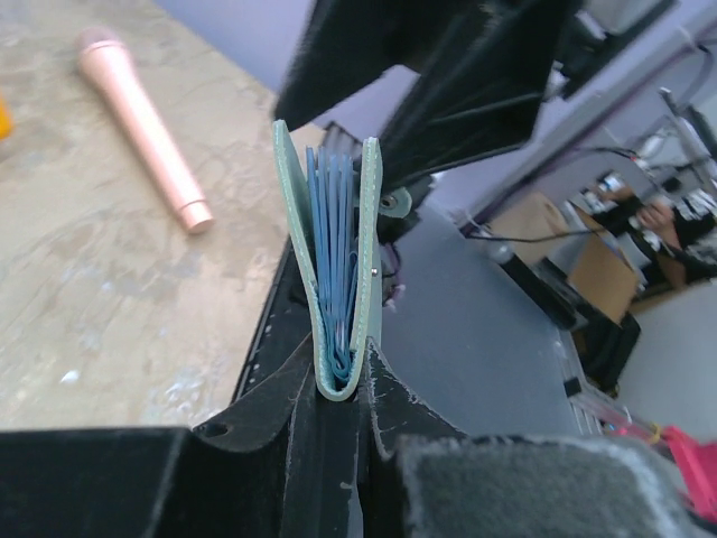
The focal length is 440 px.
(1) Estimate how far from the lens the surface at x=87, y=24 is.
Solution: Roughly 49.3 centimetres.
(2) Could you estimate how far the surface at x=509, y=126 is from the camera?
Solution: About 18.3 centimetres from the camera.
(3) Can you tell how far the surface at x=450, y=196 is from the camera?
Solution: Roughly 79.7 centimetres.
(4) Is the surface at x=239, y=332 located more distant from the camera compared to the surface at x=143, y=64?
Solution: No.
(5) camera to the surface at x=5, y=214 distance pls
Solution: The depth is 31.6 centimetres.
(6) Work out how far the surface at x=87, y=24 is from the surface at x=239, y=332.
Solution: Around 40.7 centimetres, point to point.
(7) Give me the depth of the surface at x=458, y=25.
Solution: 14.4 centimetres, roughly.
